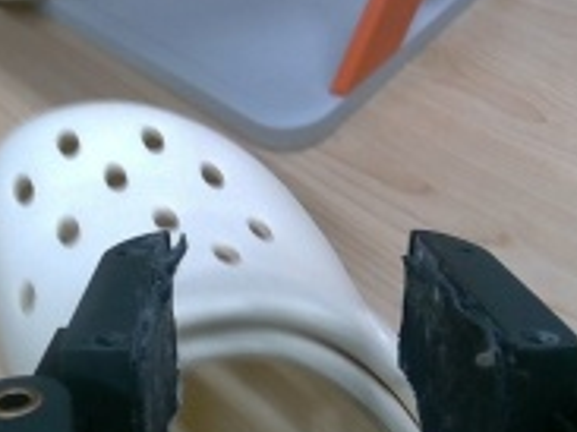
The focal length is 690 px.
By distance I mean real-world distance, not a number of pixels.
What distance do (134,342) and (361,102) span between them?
0.225 m

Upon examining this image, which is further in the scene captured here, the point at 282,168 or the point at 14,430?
the point at 282,168

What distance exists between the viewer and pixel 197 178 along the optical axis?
0.188 metres

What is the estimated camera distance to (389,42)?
0.910 feet

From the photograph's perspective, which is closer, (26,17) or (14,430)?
(14,430)

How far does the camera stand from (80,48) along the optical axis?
1.046ft

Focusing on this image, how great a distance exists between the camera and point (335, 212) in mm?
257

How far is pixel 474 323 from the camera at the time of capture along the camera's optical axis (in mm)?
81

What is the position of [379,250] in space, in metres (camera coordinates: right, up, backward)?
(0.032, -0.013, -0.246)

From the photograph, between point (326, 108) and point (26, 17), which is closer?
point (326, 108)

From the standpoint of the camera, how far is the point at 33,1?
1.107 ft

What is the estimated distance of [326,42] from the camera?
296 mm

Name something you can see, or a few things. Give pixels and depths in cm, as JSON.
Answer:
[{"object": "cream clog", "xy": [111, 171], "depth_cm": 18.9}]

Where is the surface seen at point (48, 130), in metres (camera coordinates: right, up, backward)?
(-0.071, 0.025, -0.198)

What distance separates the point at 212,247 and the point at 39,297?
44 mm

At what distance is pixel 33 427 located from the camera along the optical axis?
6.3 cm

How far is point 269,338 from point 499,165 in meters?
0.155

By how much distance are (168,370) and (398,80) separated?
230mm
